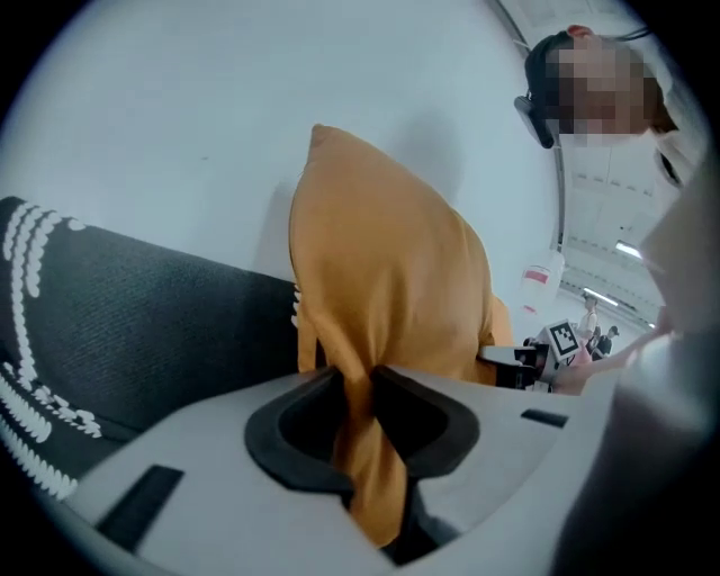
camera to the spot at pixel [252, 216] distance pls
Give it in centimeters. Roughly is fine. Leave out the unit.

18

What's the depth to the spot at pixel [405, 162] in centimeters? Roughly is fine. Leave out the unit.

26

How far do you reckon the spot at pixel [242, 208] is from the spot at pixel [405, 162] in centimeters? Roughly is fine. Leave out the unit.

28

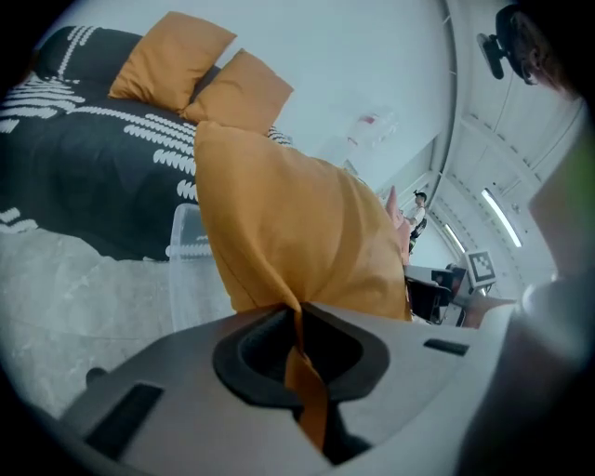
camera to the spot at pixel [269, 133] distance pls
Give it in centimeters. Roughly is fine. Leave out the unit.

60

What's the depth to the spot at pixel [352, 109] in centimeters? Roughly is fine. Leave out the unit.

86

How far do you reckon the spot at pixel [269, 133] is from the spot at pixel [386, 149] in centimeters? Roughly is fine. Leave out the unit.

152

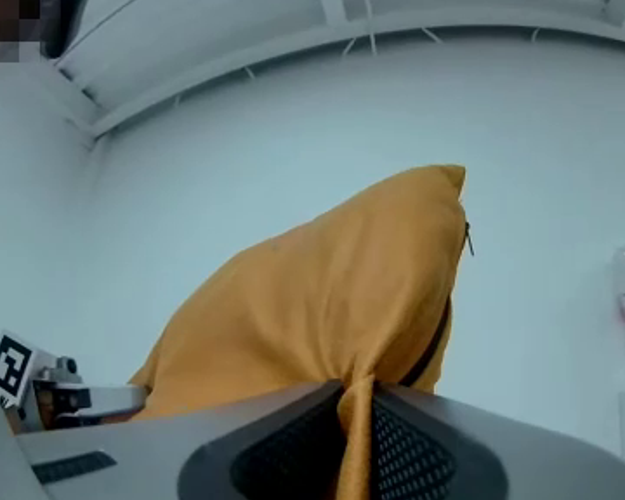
camera to the spot at pixel [259, 37] distance pls
Give it in centimeters. Roughly is fine. Leave out the unit.

130

What's the depth to the spot at pixel [129, 169] in centimeters? Roughly is fine. Leave out the unit.

157

How far do you reckon the spot at pixel [596, 184] is from the spot at pixel [466, 105] in centimeters? Roughly is fine. Leave out the unit.

70

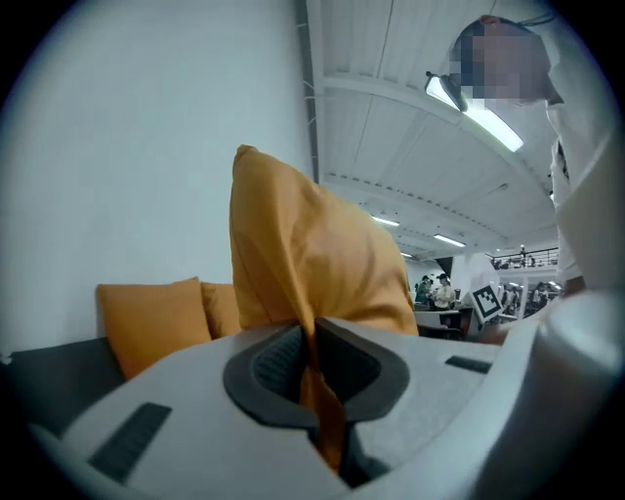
camera to the spot at pixel [376, 190] distance pls
Give it in centimeters. Roughly is fine. Leave out the unit.

275

What's the depth to the spot at pixel [212, 274] in centimeters? Roughly is fine. Leave out the unit.

71

How far do you reckon the spot at pixel [212, 274] is from the spot at pixel [376, 190] in centimeters? Roughly is fine. Leave out the unit.

306

